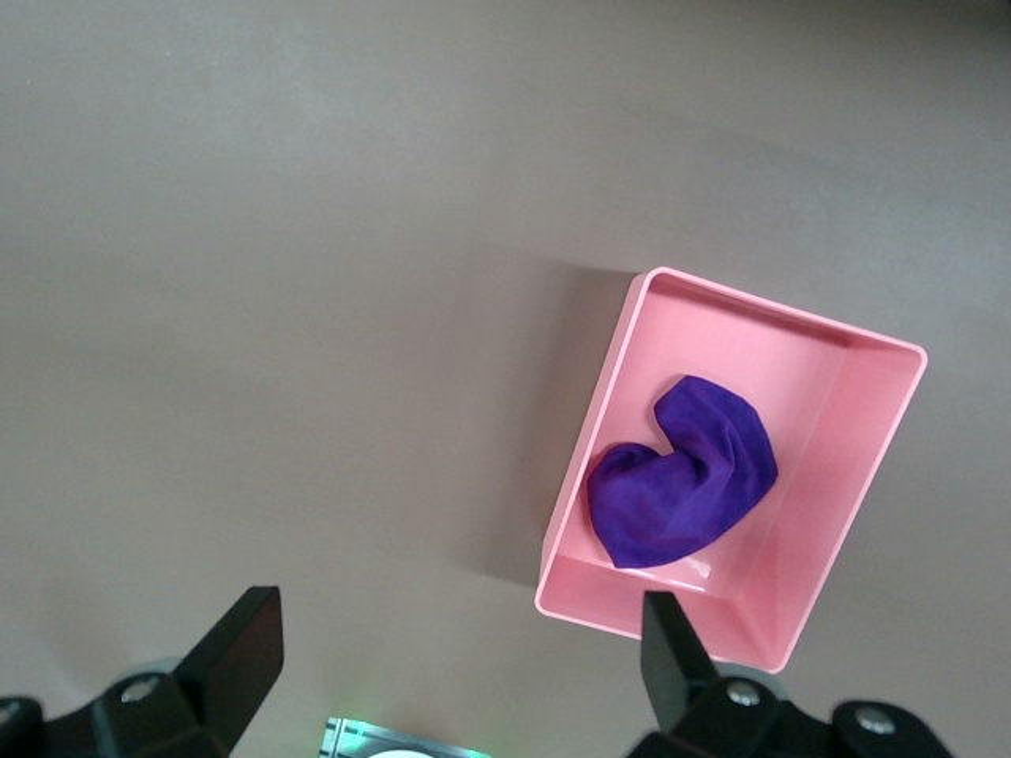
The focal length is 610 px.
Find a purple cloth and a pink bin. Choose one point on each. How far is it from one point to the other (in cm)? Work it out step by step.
Purple cloth: pixel (657, 506), depth ≈ 57.8 cm
Pink bin: pixel (830, 386), depth ≈ 59.9 cm
Difference across the image ≈ 20.9 cm
Depth difference = 59.9 - 57.8 = 2.1 cm
Straight-line distance = √(difference across the image² + depth difference²) = √(20.9² + 2.1²) = 21.0 cm
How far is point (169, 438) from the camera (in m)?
0.623
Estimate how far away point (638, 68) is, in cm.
53.7
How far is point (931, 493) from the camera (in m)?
0.621
